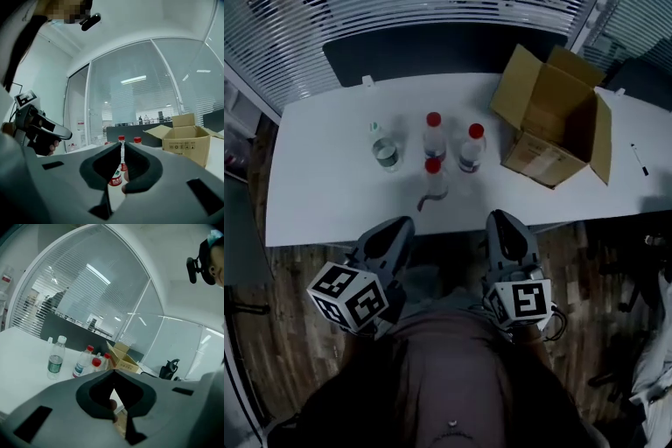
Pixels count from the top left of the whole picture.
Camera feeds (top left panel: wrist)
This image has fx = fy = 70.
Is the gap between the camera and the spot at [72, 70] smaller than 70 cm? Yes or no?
no
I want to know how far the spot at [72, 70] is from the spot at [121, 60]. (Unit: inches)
55.9
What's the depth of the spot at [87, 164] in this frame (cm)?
4.5
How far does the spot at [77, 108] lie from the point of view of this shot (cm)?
215.5
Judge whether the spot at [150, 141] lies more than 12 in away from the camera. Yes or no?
yes
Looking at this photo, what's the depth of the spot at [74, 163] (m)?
0.045
